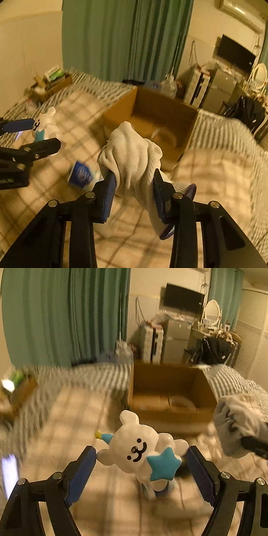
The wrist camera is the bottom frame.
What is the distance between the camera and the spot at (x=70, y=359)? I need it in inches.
79 inches

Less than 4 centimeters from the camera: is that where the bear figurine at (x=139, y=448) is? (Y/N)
N

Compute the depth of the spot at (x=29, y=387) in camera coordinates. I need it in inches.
16 inches

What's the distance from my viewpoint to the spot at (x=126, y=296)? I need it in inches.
67 inches

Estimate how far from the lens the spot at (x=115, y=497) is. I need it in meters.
0.17 meters

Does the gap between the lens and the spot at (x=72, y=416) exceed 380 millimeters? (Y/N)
N

